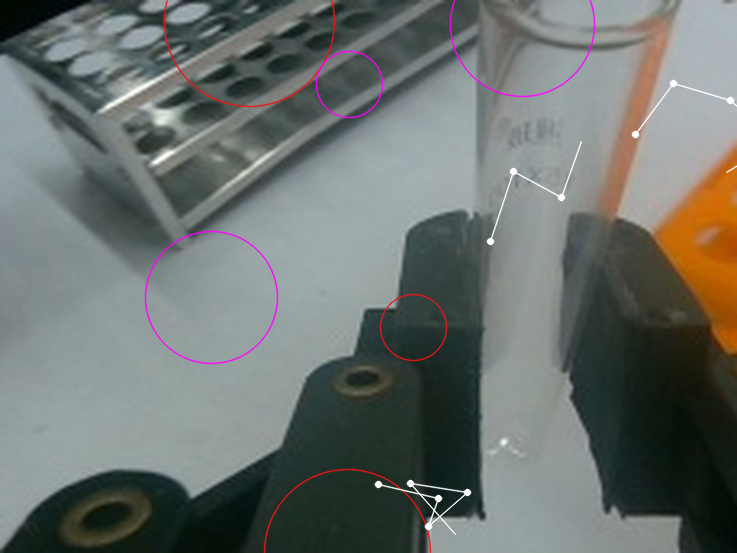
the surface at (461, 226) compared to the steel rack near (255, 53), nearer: the surface at (461, 226)
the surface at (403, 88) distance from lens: 38 cm
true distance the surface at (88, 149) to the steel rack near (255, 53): 9 cm
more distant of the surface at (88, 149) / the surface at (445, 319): the surface at (88, 149)
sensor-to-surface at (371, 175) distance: 33 cm
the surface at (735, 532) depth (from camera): 7 cm
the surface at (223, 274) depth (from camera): 31 cm
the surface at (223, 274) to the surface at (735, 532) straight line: 26 cm
